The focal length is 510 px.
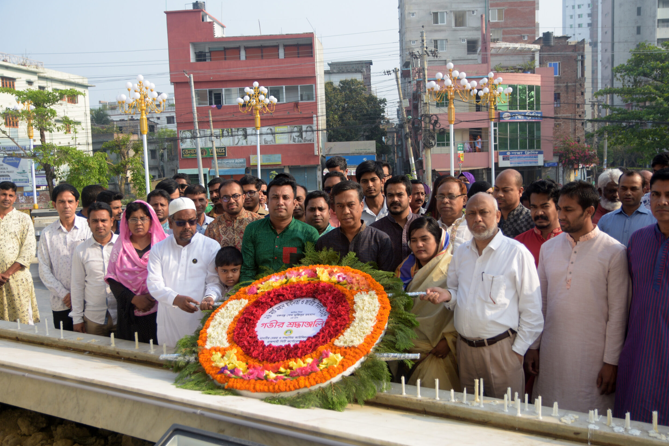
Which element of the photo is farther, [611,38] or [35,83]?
[611,38]

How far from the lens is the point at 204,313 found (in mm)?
3584

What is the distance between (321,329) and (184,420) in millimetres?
929

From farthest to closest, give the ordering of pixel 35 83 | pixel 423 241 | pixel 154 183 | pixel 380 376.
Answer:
pixel 35 83
pixel 154 183
pixel 423 241
pixel 380 376

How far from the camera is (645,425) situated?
2.34m

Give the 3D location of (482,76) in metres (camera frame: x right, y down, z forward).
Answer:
(9.58, -9.55, 33.04)

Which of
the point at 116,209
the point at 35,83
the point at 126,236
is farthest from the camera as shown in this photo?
the point at 35,83

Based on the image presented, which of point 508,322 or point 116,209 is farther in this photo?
point 116,209

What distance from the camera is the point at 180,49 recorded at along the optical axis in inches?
1318

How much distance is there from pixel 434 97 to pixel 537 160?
1789cm

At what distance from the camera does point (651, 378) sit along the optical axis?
9.39 ft

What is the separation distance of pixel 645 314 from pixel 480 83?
18.5 meters

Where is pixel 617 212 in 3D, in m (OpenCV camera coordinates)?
(2.47, -0.09, 4.44)

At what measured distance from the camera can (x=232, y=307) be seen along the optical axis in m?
3.46

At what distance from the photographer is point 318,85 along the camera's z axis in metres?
34.4

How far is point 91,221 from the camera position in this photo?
4.32m

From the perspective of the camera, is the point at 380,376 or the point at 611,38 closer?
the point at 380,376

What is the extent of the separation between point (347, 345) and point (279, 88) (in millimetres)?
31967

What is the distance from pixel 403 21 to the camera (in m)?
45.6

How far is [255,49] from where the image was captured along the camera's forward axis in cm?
3450

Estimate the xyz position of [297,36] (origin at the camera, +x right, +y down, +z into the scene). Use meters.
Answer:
(-2.46, -12.33, 33.51)

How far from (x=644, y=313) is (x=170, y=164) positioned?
147 feet

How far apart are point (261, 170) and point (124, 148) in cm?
861
